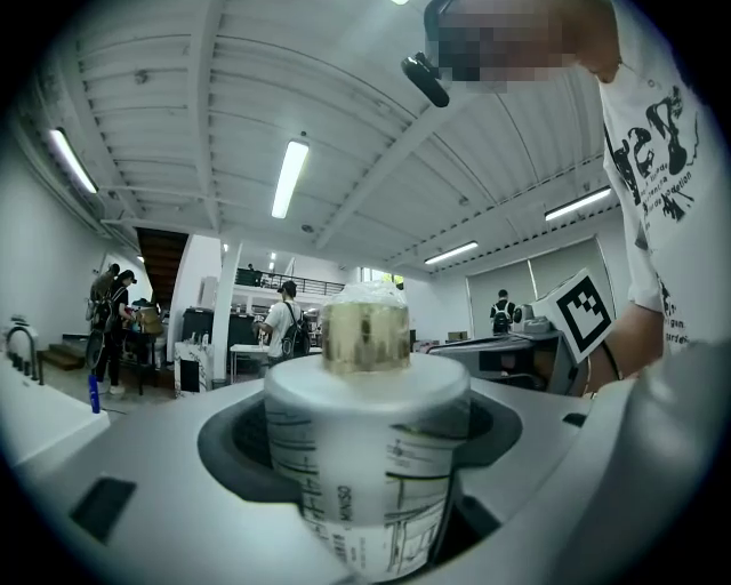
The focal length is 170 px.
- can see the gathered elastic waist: No.
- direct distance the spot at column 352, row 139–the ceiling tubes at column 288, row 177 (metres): 0.82
